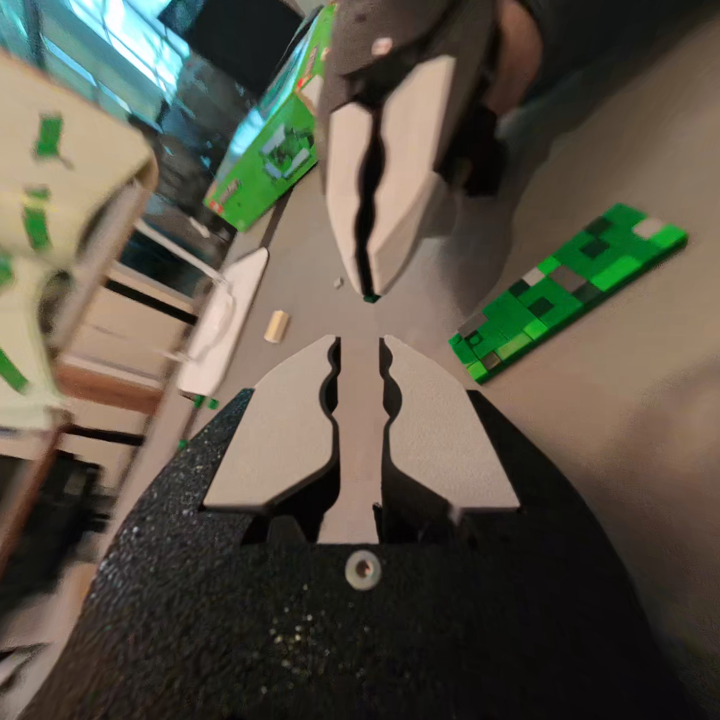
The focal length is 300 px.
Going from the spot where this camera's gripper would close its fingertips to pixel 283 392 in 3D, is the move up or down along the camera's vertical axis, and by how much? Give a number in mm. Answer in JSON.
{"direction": "down", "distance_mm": 19}

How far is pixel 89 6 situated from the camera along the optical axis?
3.810m

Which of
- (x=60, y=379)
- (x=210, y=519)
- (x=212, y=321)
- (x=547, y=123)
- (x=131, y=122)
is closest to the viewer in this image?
(x=210, y=519)

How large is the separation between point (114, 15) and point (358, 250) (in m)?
6.523

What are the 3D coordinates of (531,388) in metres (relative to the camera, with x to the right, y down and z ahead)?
(0.078, 0.013, 0.137)

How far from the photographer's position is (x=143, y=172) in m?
0.375

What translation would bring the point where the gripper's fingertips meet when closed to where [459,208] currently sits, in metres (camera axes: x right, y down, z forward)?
(0.070, -0.097, 0.068)

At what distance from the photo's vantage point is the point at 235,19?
1.026 meters

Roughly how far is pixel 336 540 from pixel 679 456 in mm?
162

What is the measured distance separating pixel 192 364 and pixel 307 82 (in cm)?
40.9

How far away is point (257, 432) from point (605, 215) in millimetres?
173

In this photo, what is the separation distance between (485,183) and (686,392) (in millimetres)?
127

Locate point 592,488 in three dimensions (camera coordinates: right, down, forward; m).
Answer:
(0.085, 0.047, 0.111)

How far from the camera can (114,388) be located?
2007 mm

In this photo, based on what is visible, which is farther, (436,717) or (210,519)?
(210,519)

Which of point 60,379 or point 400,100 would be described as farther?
point 60,379

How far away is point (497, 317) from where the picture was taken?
15.5cm

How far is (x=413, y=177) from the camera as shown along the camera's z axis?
0.126m

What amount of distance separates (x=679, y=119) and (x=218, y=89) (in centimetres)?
408.3

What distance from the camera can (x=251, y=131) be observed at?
458mm

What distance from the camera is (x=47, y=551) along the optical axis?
4.638 feet

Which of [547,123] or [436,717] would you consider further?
[547,123]

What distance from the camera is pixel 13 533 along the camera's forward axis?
44.63 inches

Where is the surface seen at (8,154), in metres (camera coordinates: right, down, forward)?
(-0.355, -0.207, 0.305)

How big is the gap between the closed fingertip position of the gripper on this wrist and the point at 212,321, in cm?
40.4

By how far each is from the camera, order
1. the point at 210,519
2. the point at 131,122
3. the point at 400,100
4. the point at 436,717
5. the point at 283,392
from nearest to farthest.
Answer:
the point at 436,717 → the point at 210,519 → the point at 283,392 → the point at 400,100 → the point at 131,122

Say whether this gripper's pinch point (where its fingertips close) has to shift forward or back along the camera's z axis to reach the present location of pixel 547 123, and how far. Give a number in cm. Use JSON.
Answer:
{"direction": "forward", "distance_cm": 4.4}
